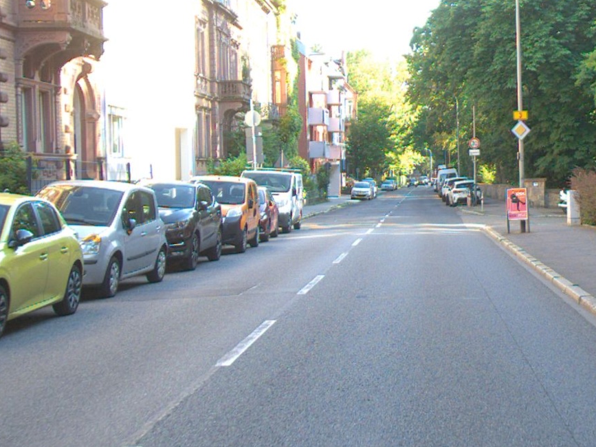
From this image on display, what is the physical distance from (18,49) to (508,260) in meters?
13.1

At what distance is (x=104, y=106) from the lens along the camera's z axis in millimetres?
35647

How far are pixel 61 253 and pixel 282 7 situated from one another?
64.2 m

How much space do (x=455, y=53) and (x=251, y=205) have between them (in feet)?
109

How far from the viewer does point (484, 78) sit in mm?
55248

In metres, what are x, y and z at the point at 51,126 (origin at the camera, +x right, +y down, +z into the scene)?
(-6.44, -2.45, 30.40)

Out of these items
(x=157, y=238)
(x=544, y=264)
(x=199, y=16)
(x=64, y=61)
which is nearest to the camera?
(x=157, y=238)

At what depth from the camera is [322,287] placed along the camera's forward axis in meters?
16.2

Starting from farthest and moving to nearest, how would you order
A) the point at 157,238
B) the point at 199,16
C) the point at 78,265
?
the point at 199,16 > the point at 157,238 > the point at 78,265

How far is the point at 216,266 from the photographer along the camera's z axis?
21.9 meters

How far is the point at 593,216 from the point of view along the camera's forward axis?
104ft

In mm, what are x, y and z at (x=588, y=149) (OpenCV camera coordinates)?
(14982, -3628, 56079)

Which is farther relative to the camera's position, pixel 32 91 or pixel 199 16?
pixel 199 16

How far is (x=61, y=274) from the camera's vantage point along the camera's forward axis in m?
13.8

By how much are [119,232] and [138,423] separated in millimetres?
9751

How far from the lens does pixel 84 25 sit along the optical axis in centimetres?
2886

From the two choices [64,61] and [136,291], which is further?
[64,61]

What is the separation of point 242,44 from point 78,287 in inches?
1967

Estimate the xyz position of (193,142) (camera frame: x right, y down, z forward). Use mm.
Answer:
(-4468, -3363, 49102)

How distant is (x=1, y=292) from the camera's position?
11.9 m

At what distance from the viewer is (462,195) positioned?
64.4 meters

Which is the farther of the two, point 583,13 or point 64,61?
point 583,13

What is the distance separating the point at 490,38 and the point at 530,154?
41.7ft
